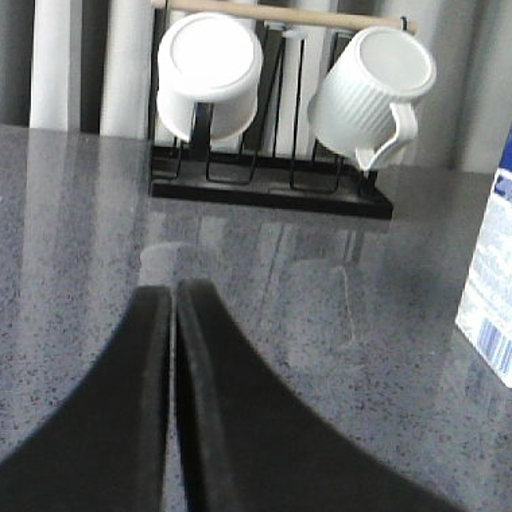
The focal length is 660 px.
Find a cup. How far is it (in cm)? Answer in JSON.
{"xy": [363, 119], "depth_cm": 55.3}
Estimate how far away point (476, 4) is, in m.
0.77
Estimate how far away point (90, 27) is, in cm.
75.9
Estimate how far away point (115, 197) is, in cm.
57.8
